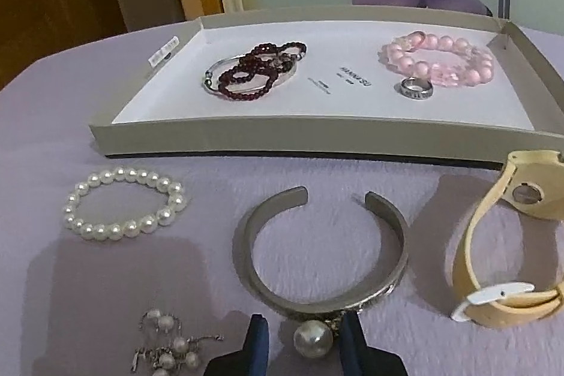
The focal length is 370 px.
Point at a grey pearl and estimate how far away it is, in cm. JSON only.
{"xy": [313, 339], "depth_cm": 11.9}
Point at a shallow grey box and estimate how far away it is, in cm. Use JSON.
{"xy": [563, 128], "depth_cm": 17.9}
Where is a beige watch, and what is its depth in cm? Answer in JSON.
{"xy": [543, 185], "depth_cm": 13.3}
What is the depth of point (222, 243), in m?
0.16
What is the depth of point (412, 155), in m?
0.18
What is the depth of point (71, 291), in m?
0.15
